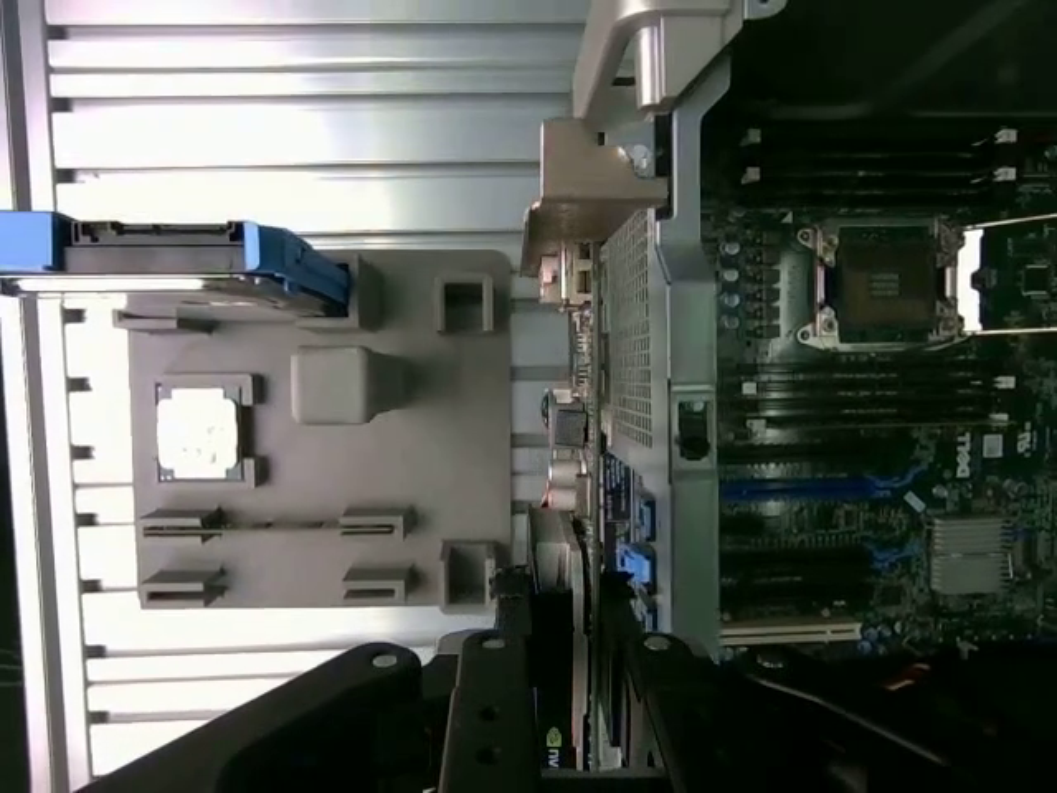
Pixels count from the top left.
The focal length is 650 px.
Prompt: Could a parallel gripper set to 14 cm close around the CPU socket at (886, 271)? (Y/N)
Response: Y

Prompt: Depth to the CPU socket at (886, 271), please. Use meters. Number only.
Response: 0.367

